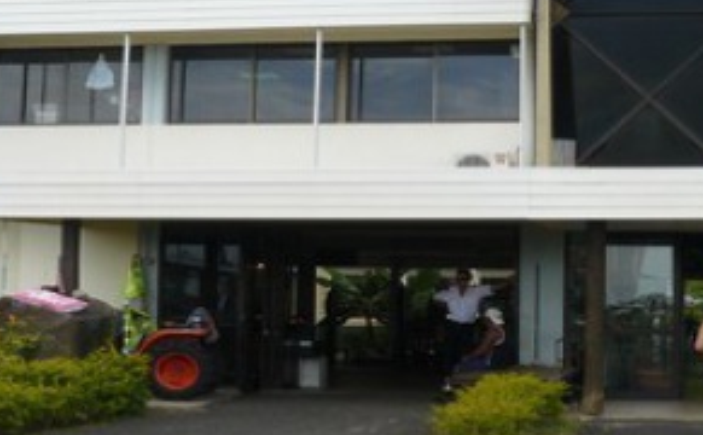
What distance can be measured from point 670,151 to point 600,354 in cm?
312

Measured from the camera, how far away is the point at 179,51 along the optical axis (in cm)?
1862

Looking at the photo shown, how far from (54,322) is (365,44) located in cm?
546

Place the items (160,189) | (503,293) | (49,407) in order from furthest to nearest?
(503,293)
(160,189)
(49,407)

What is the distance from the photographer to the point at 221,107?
1840 centimetres

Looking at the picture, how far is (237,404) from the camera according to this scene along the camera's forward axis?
16266 millimetres

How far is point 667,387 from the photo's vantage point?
16.5m

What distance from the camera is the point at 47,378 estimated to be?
13.8 meters

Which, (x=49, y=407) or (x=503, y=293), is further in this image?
(x=503, y=293)

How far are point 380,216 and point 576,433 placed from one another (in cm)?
360

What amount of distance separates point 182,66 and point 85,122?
147cm

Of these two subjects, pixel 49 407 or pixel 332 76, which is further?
pixel 332 76

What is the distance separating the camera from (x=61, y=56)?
19038 millimetres

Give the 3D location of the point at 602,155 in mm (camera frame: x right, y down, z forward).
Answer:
(3032, -742, 17033)

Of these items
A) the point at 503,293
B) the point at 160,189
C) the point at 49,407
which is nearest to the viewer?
the point at 49,407

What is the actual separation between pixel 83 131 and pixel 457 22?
5.17 m

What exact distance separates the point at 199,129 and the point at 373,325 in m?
8.73

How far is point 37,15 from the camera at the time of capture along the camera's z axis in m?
18.3

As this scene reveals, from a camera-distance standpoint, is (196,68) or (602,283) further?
(196,68)

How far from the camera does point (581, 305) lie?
652 inches

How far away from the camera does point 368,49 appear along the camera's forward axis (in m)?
18.1

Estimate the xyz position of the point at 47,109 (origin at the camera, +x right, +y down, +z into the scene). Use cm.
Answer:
(-402, -142, 1896)

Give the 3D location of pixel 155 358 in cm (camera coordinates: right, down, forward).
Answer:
(-223, 161, 1648)
